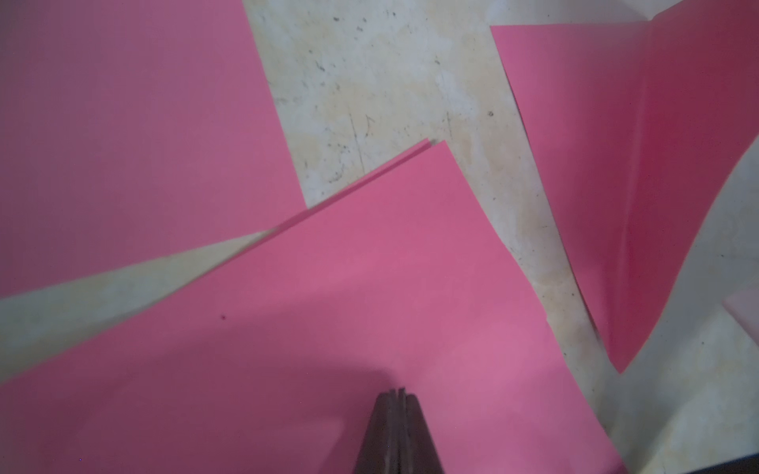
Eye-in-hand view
How far is the pink sheet near column 146, row 163 displaced sideways from the gripper fingers?
6.6 centimeters to the left.

Give me the in-plane correction for aiming the gripper at the pink paper near column 386, row 295.
0.0 centimeters to the right, 3.1 centimeters up.

how far in front of the tool tip is the pink sheet near column 146, row 163, along the approach
Roughly 1.2 centimeters.

I need the approach-axis distance from the fingertips to the pink paper near column 386, row 295.
Roughly 1.5 centimeters.

Looking through the gripper camera, what's the vertical distance between the gripper's aim line and the pink sheet near column 146, row 163?
7.4 centimeters up.

